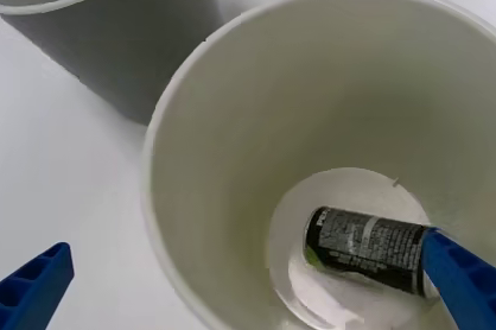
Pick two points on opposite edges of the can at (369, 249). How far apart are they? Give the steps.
Actual size ≈ 4.6 cm
Endpoints: (362, 275), (379, 217)
Apparent size = √((379 - 362)² + (275 - 217)²) = 60 px
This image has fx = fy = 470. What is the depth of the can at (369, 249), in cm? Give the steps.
Distance = focal length · actual size / apparent size = 470 · 4.6 / 60 = 36.0 cm
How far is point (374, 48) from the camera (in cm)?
30.2
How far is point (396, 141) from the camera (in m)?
0.375
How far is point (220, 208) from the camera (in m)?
0.334
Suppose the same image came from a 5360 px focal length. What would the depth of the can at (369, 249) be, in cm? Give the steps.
Distance = focal length · actual size / apparent size = 5360 · 4.6 / 60 = 410.9 cm
